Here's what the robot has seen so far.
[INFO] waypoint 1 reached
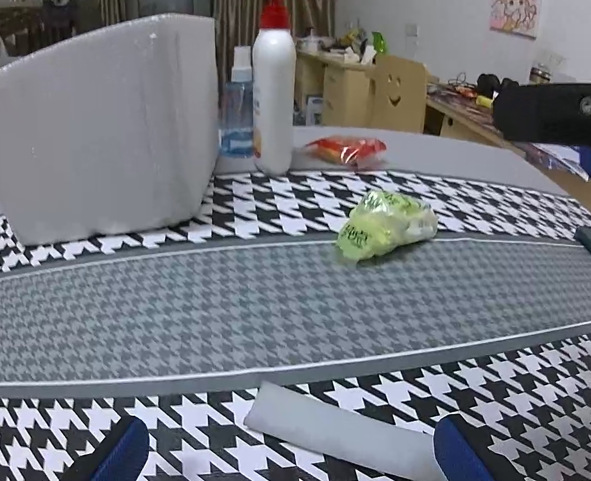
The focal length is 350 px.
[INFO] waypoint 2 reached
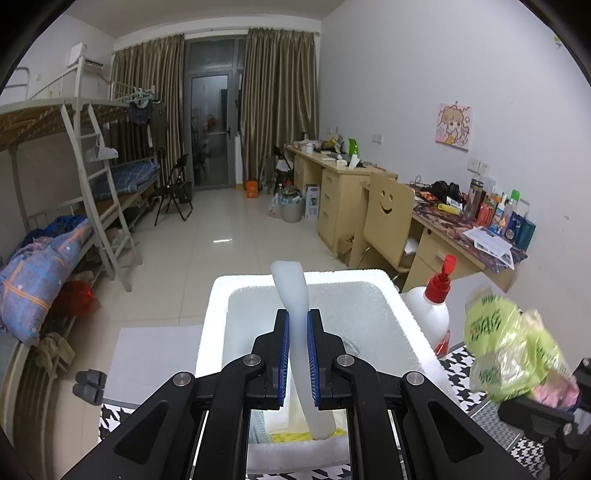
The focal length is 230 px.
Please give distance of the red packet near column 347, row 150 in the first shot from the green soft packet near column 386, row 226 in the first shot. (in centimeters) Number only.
16.2
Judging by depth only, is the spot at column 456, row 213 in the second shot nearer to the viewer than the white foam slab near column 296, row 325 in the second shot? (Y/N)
N
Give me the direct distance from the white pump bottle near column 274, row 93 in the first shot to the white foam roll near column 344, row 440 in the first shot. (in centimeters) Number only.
27.9
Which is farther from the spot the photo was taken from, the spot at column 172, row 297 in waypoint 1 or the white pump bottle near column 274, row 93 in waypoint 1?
white pump bottle near column 274, row 93 in waypoint 1
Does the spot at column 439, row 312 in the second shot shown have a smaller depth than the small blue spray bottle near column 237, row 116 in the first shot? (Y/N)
Y
